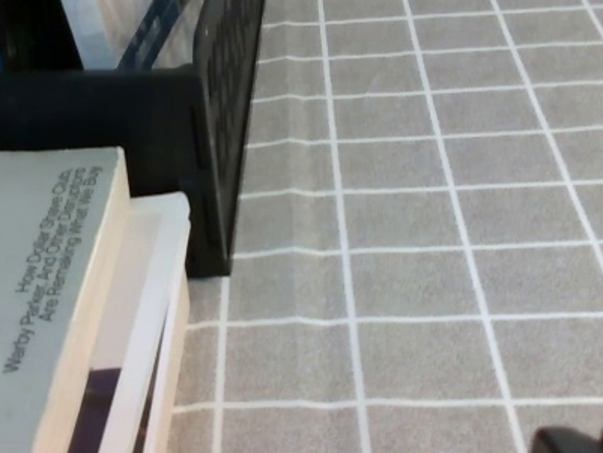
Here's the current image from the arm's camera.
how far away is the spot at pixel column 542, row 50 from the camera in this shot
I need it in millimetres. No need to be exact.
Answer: About 497 millimetres.
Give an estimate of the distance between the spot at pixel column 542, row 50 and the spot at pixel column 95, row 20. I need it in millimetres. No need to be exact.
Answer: About 248 millimetres.
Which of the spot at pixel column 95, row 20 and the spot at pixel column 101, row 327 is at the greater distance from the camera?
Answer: The spot at pixel column 95, row 20.
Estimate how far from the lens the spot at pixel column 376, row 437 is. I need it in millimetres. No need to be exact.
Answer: About 304 millimetres.
